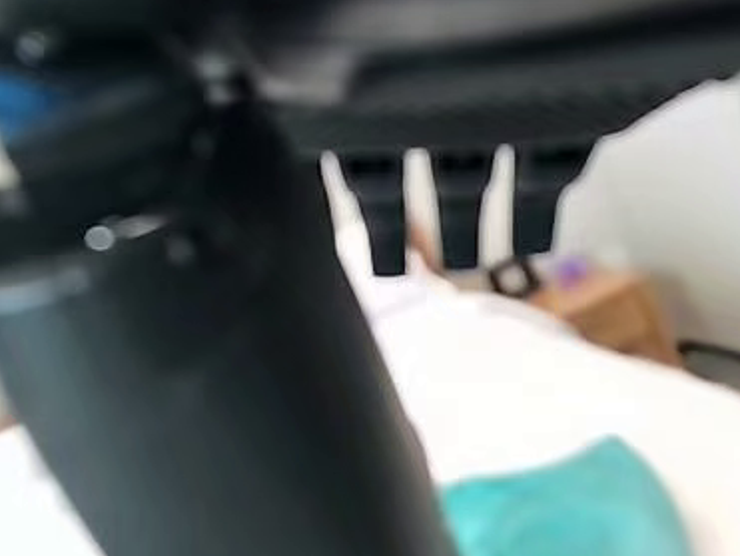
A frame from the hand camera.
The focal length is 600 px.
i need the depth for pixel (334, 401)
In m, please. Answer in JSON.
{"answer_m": 0.073}
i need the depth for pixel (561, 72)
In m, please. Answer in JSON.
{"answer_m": 0.057}
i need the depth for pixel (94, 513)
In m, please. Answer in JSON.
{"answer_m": 0.072}
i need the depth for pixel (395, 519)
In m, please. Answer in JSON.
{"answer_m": 0.080}
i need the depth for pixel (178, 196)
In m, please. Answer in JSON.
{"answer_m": 0.061}
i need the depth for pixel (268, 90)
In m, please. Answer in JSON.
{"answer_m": 0.063}
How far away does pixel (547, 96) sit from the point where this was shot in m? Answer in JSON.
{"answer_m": 0.062}
